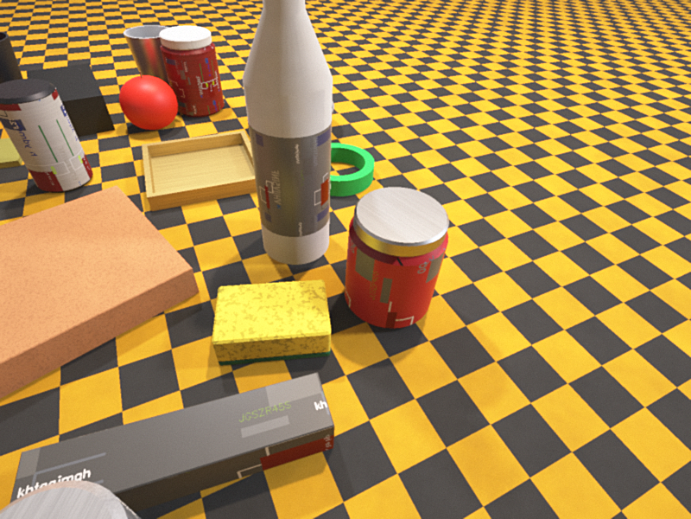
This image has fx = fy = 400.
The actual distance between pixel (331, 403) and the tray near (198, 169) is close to 0.393 m.
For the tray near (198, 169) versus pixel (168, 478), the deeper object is the tray near (198, 169).
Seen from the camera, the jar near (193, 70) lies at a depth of 0.634 m.
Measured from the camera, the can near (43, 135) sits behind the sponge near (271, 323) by 0.124 m.
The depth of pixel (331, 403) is 0.329 m.
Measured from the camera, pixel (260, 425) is 0.274 m away.
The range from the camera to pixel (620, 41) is 1.159 m.
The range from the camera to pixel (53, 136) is 0.473 m.
